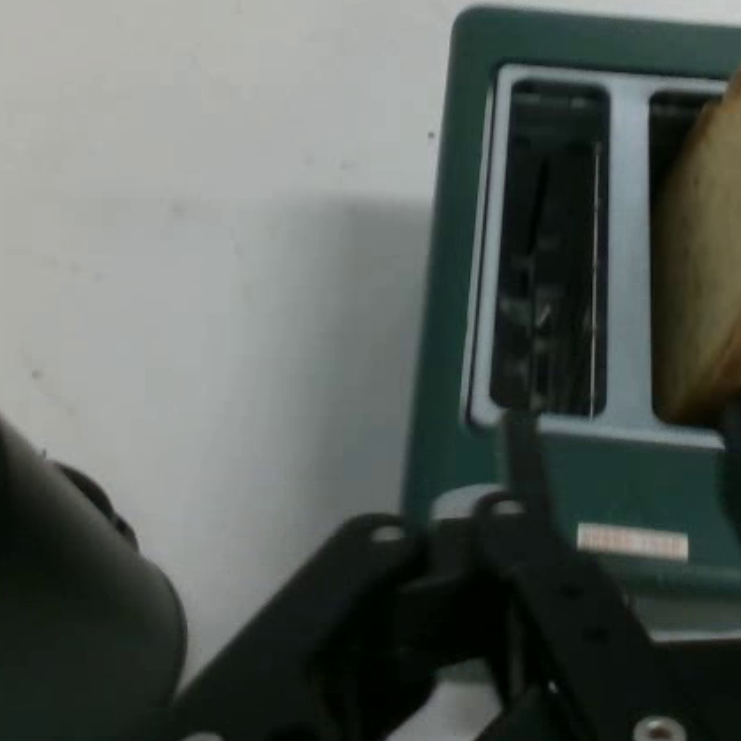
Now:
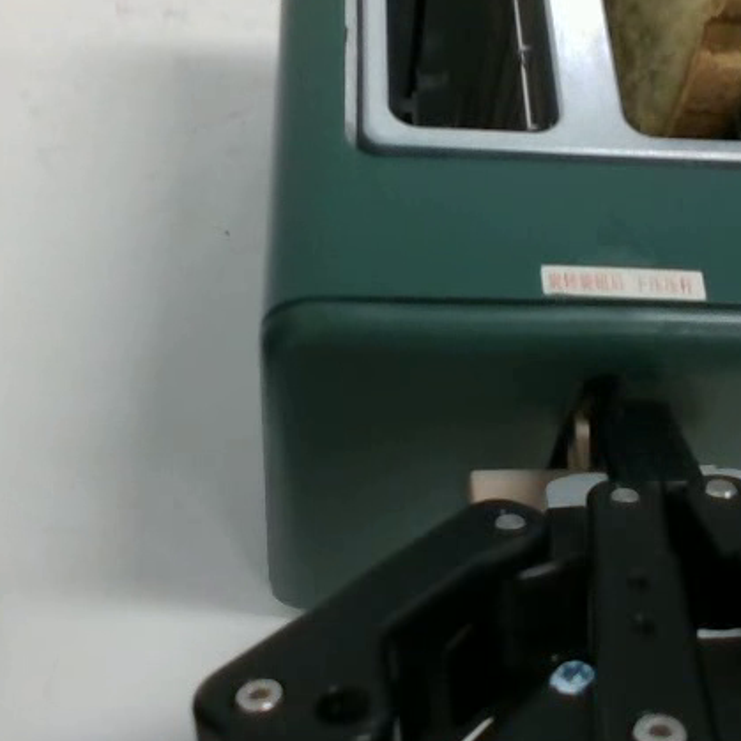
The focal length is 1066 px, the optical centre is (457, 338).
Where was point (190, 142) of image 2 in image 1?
[354, 280]
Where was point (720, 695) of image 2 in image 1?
on the gripper
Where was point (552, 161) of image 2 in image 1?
[598, 442]
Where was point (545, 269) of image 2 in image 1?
[581, 526]
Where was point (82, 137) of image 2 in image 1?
[274, 272]
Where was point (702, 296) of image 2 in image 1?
[686, 554]
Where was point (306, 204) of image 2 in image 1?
[430, 465]
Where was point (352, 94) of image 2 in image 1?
[467, 378]
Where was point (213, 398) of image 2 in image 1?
[359, 499]
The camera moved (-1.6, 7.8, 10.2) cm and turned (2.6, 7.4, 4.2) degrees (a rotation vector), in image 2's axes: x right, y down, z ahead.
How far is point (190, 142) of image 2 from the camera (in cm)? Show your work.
Same point in image 1: (354, 280)
Lens distortion: small
Corrected for the turn = (354, 280) rotated by (-2.6, -7.4, -4.2) degrees = (211, 341)
Disparity in y = 341 - 142 = 199 px
Pixels from centre = 341 - 338 = 3 px
Depth = (focal length * move down - pixels from centre * move ahead) / disparity = (1066 * 7.8 - 3 * 10.2) / 199 = (8314.8 - 30.6) / 199 = 8284.2 / 199 = 41.6 cm
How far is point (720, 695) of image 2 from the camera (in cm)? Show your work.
Same point in image 1: it moves with the camera, so can't triangulate
Depth: about 11.2 cm
